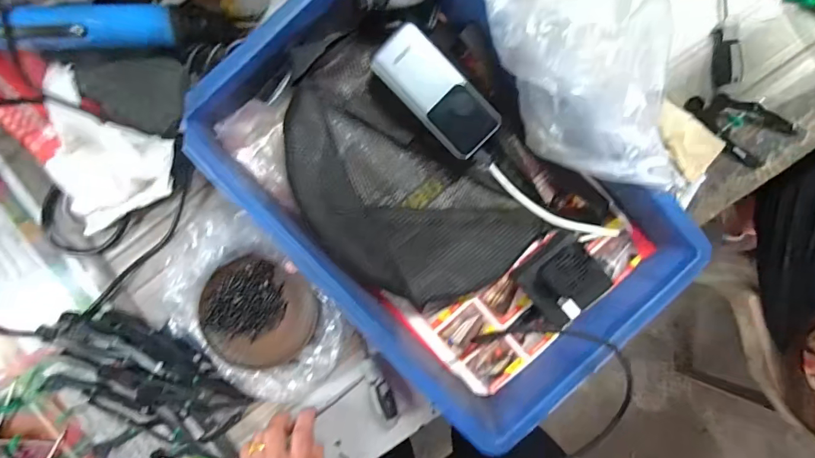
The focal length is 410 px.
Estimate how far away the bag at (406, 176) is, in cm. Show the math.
Opposite edges: (292, 50), (502, 275)
Actual span ≈ 29.6 cm
Apparent span = sqrt((502 - 292)^2 + (275 - 50)^2) = 308 px
Distance from the camera = focal length * actual span / apparent span = 410 * 29.6 / 308 = 39.4 cm
